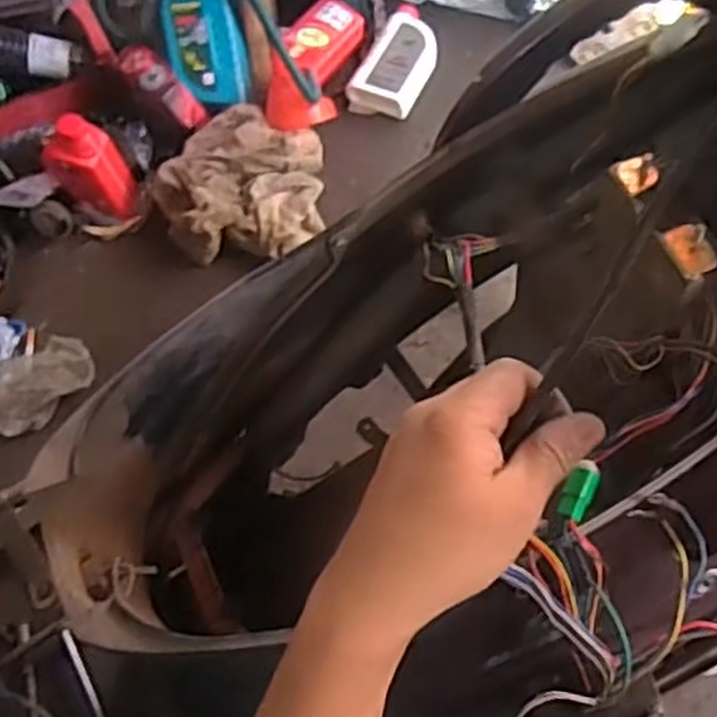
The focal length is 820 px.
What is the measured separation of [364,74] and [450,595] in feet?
4.505

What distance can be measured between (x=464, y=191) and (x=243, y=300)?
0.197 m

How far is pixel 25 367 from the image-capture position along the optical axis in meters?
1.364

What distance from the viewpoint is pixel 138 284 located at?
1.472 meters

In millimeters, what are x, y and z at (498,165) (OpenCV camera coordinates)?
(116, -153, 659)

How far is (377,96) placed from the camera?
1544mm

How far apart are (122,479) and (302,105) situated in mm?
975

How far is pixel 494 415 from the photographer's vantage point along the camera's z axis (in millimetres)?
336

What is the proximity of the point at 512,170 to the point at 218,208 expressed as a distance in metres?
0.836

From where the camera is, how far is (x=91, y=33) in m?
1.441

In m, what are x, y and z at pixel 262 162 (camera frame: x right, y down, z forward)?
(-0.149, -0.324, 1.446)

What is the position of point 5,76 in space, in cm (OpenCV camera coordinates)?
(-56.7, -46.1, 149.7)

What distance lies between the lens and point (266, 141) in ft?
4.740

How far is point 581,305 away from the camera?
573mm

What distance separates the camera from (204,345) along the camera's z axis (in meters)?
0.639

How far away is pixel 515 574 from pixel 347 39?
1.306 metres

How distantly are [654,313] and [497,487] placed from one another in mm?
250

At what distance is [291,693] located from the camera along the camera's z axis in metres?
0.325
